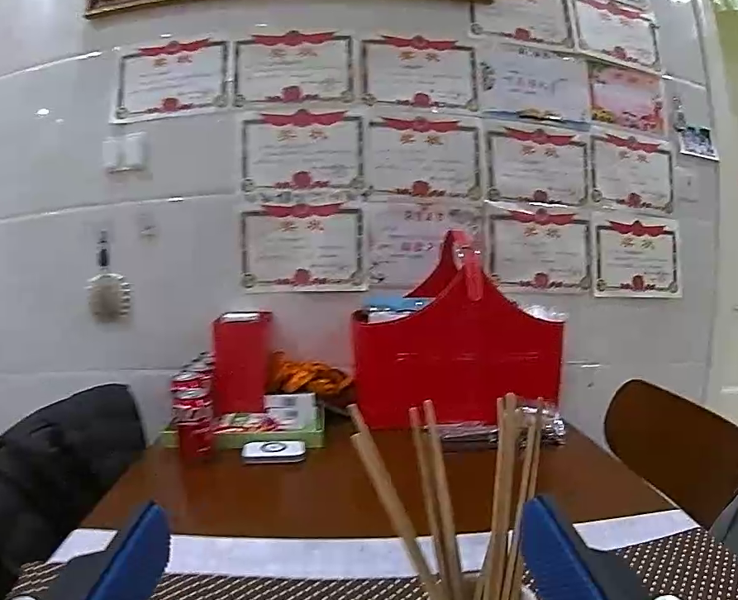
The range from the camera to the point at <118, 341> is 1.07 meters.
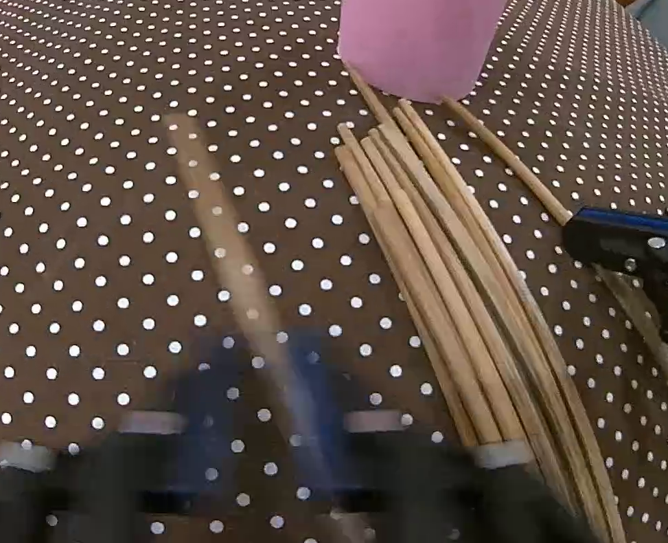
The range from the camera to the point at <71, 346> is 0.12 meters.
